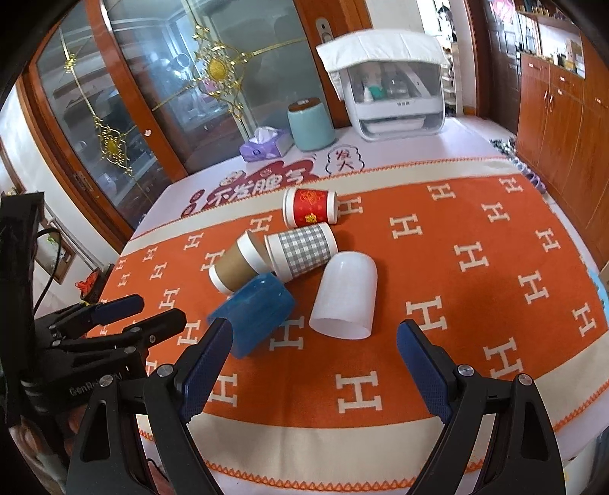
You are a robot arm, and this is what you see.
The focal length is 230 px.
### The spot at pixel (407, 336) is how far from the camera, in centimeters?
10.4 cm.

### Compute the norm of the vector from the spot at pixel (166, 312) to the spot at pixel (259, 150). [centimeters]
61.0 cm.

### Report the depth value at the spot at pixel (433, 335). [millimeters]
239 mm.

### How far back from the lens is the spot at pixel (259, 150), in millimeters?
629 mm.

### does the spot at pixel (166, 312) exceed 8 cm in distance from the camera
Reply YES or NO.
YES.

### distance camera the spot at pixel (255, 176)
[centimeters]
60.1 cm.

